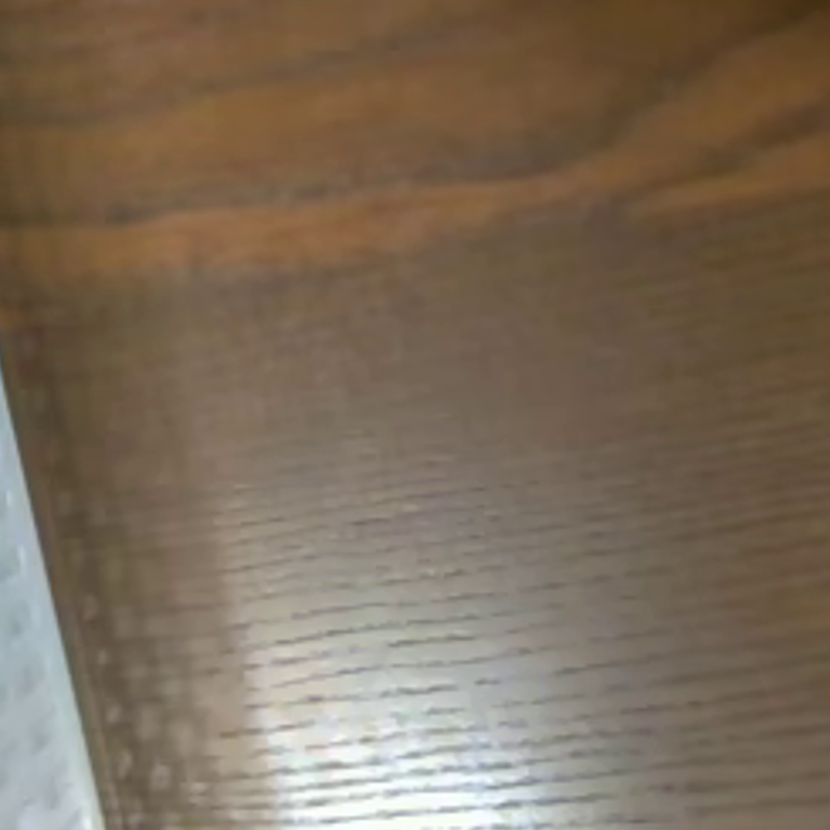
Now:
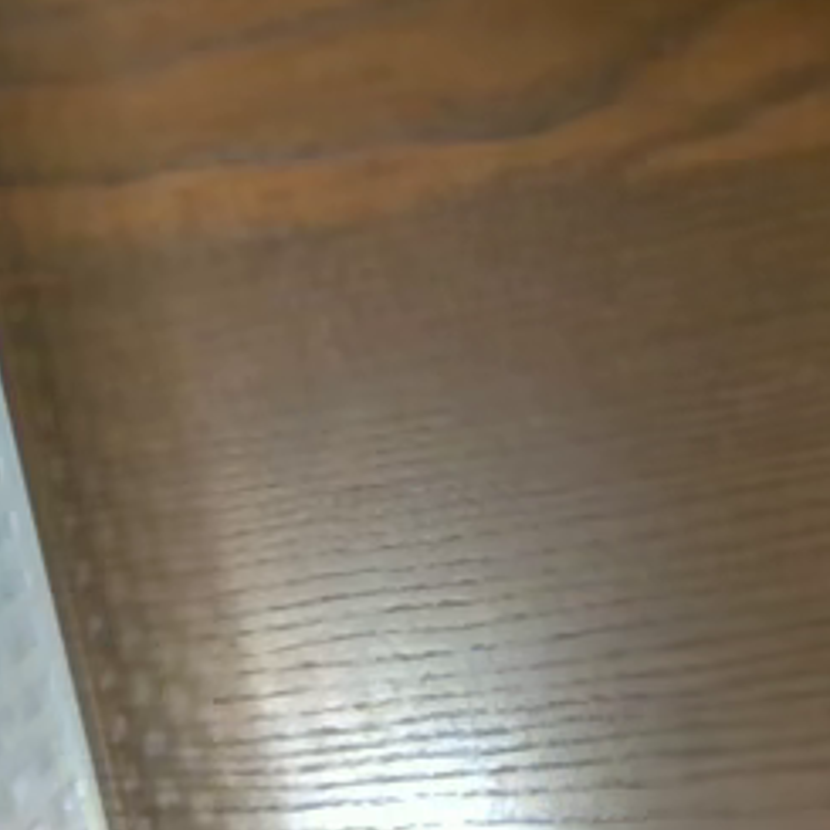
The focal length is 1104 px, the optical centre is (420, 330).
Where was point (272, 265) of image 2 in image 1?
[279, 303]
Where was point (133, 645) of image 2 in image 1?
[140, 679]
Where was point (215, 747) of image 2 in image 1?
[220, 781]
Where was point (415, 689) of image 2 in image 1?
[419, 723]
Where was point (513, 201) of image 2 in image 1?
[517, 240]
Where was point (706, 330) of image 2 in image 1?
[708, 367]
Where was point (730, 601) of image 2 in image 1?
[732, 636]
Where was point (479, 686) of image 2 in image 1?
[483, 720]
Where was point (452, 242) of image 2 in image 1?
[457, 280]
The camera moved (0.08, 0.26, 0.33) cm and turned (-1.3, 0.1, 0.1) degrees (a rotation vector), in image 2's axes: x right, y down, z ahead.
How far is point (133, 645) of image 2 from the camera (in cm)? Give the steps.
Match in image 1: (140, 679)
Lens distortion: small
With the camera's turn undone = (140, 679) rotated by (1.3, -0.1, -0.1) degrees = (140, 652)
Disparity in x = 140 - 133 = 7 px, too small to triangulate
Estimated depth ~ 27.5 cm
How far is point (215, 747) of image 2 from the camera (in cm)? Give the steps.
Match in image 1: (220, 781)
Lens distortion: small
With the camera's turn undone = (220, 781) rotated by (1.3, -0.1, -0.1) degrees = (221, 753)
Disparity in x = 221 - 215 = 6 px, too small to triangulate
Estimated depth ~ 27.4 cm
